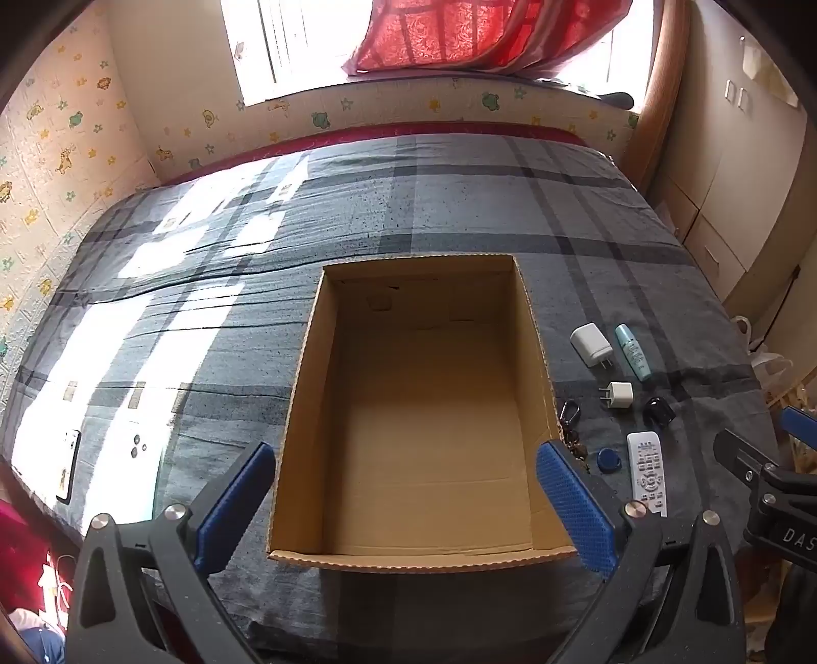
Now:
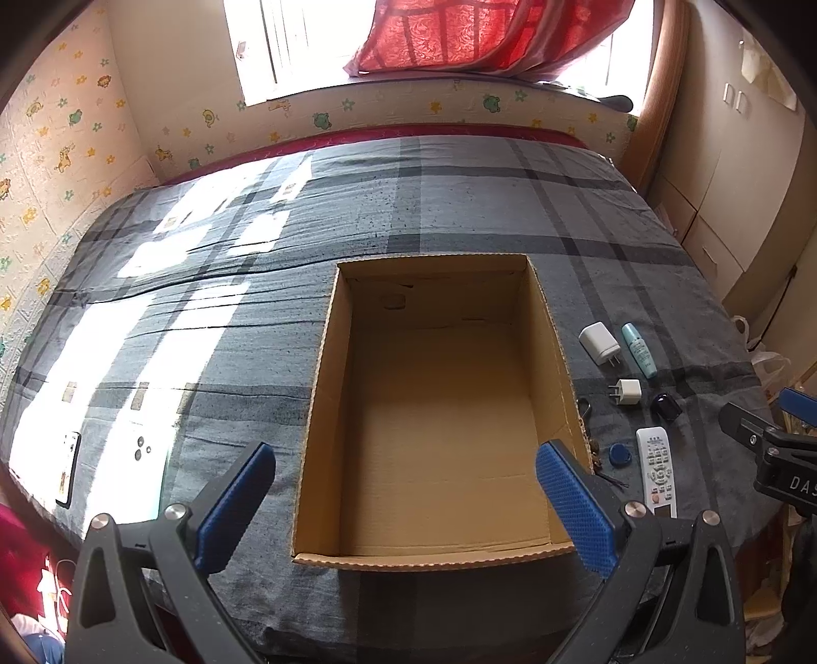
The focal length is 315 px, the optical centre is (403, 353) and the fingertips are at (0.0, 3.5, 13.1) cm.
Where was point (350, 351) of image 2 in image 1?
[334, 352]
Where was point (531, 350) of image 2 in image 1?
[516, 352]
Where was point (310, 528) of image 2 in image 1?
[288, 526]
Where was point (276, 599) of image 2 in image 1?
[261, 594]
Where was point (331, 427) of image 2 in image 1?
[311, 427]
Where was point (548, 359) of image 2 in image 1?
[531, 361]
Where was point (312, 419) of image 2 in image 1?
[290, 420]
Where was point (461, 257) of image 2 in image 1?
[447, 258]
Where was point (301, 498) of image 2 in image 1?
[278, 497]
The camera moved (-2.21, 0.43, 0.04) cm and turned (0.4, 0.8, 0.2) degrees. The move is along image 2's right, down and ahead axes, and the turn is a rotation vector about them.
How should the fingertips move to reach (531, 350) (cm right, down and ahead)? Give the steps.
In image 1: (516, 352)
Lens distortion: too large to triangulate
Depth by eye ≈ 33.0 cm
Right of the camera ≈ 14.2 cm
Down from the camera ≈ -0.3 cm
Offset = (right, down, depth) - fingertips = (14.2, -0.3, 33.0) - (0.0, 3.5, 13.1) = (14.2, -3.8, 19.9) cm
Would closing now pinch that exact spot? no
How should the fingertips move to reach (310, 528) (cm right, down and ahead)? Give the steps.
In image 1: (288, 526)
Lens distortion: too large to triangulate
Depth by eye ≈ 20.9 cm
Right of the camera ≈ -7.1 cm
Down from the camera ≈ 13.5 cm
Offset = (right, down, depth) - fingertips = (-7.1, 13.5, 20.9) - (0.0, 3.5, 13.1) = (-7.1, 10.0, 7.8) cm
Would closing now pinch that exact spot? no
